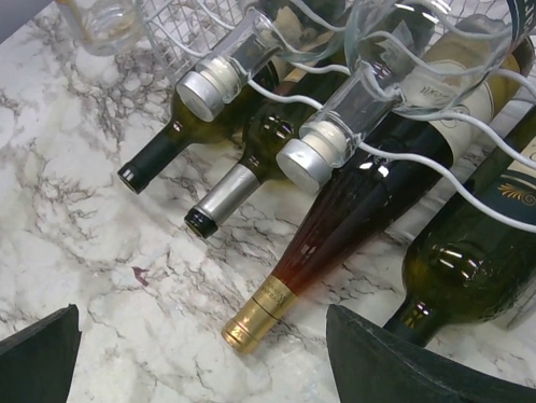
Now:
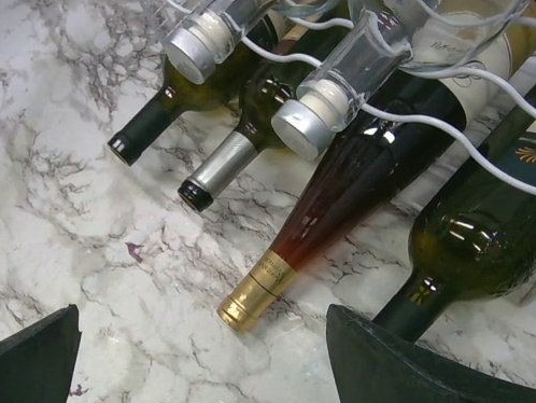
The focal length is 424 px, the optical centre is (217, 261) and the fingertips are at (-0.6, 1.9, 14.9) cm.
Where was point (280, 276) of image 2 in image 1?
[281, 300]
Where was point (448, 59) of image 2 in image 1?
[435, 104]
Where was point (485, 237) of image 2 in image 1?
[473, 265]
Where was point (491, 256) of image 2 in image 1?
[478, 283]
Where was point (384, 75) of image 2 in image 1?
[379, 118]
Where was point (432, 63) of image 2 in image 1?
[421, 107]
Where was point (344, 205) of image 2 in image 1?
[342, 234]
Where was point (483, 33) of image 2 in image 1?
[467, 82]
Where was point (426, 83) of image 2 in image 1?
[416, 124]
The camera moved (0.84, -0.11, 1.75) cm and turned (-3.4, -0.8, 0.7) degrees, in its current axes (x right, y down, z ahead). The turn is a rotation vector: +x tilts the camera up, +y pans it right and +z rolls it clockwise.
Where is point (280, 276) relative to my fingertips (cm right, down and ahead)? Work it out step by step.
Same point in image 1: (281, 300)
Lens distortion: small
Corrected for the turn = (281, 300) rotated by (3.4, 0.8, -0.7) degrees = (287, 274)
Disparity in x = 287 − 280 = 7 px, too small to triangulate
Depth ≈ 30.7 cm
Right of the camera = (x − centre x) × depth / focal length = (280 − 217) × 30.7 / 424 = 4.6 cm
Down from the camera = (y − centre y) × depth / focal length = (276 − 261) × 30.7 / 424 = 1.1 cm
Offset = (right, down, depth) − fingertips = (4.6, 1.1, 30.7) − (-0.6, 1.9, 14.9) = (5.2, -0.8, 15.8) cm
Between the fingers? no
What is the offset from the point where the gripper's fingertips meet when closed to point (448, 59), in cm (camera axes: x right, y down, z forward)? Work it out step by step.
Same point in image 1: (435, 104)
Lens distortion: small
Corrected for the turn = (435, 104) rotated by (3.4, 0.8, -0.7) degrees = (446, 71)
Disparity in y = 71 − 59 = 12 px
Pixels from centre = 71 − 261 = -190 px
Depth = (focal length × move down − pixels from centre × move ahead) / disparity = (424 × (-0.11) − (-190) × 1.75) / 12 = (-46.64 − (-332.5)) / 12 = 285.86 / 12 = 23.8 cm
Right of the camera ≈ 13.2 cm
Down from the camera ≈ -11.5 cm
Offset = (right, down, depth) − fingertips = (13.2, -11.5, 23.8) − (-0.6, 1.9, 14.9) = (13.8, -13.4, 8.9) cm
Between the fingers? no
